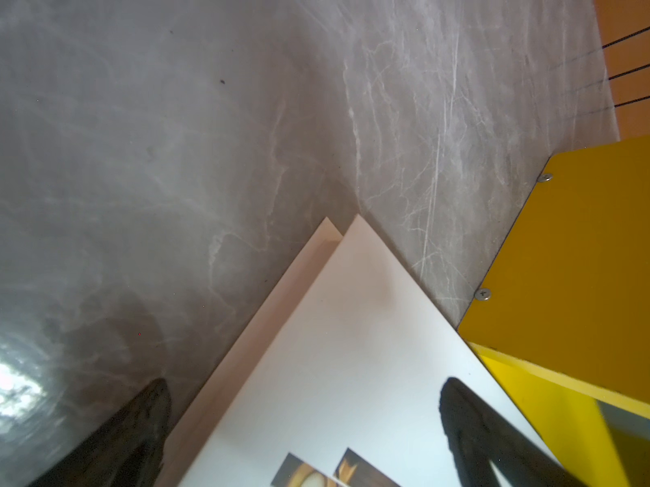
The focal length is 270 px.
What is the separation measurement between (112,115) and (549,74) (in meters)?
0.345

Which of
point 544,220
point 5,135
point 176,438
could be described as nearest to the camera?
point 5,135

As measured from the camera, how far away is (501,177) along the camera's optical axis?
0.735 feet

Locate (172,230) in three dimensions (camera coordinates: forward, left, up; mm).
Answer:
(100, 58, 5)

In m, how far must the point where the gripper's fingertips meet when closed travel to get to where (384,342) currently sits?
0.061

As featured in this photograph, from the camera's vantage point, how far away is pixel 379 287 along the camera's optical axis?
143 mm

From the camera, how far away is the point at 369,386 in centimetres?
13.8

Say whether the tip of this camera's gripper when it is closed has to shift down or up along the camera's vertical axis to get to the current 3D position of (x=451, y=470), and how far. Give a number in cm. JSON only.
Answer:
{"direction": "down", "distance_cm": 7.5}

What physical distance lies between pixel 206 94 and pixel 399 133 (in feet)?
0.352

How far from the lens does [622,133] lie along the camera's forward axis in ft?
1.276

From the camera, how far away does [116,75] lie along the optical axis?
89 millimetres

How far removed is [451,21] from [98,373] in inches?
10.23

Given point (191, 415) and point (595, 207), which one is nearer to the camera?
point (191, 415)

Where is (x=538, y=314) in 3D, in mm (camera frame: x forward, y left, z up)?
(173, -127, -40)

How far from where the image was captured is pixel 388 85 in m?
0.157

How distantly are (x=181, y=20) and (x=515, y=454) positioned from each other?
0.164m

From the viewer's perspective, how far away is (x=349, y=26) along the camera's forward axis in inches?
5.54

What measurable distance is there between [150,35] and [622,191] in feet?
0.945

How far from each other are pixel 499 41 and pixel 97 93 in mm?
267

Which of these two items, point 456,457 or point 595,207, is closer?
point 456,457

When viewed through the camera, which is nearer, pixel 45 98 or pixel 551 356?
pixel 45 98

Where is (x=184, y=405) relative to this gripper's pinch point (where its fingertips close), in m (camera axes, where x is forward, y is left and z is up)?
(0.010, 0.048, -0.010)

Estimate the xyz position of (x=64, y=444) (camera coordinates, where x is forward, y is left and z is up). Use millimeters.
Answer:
(85, 86, -62)

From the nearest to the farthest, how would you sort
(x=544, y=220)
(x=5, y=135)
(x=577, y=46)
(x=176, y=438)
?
(x=5, y=135), (x=176, y=438), (x=544, y=220), (x=577, y=46)

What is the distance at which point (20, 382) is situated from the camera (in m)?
0.079

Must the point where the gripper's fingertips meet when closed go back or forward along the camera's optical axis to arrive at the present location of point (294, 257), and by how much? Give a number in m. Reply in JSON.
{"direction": "forward", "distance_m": 0.034}

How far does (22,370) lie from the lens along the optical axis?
7.9cm
